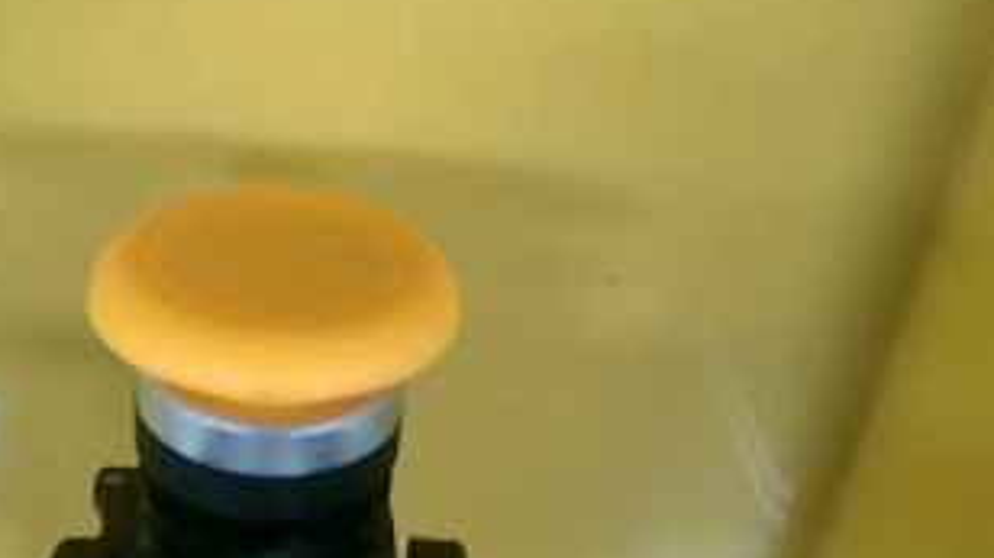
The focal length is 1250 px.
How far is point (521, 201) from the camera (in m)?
0.167
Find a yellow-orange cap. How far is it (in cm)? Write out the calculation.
Position in the image: (282, 304)
Edge pixels: (88, 306), (456, 306)
Size in the image = 456 - 88 = 368 px
Real size ~ 3.6 cm
Depth = focal length * real size / size in the image = 1250 * 3.6 / 368 = 12.2 cm
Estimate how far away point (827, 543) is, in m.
0.195
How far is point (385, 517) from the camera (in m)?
0.143
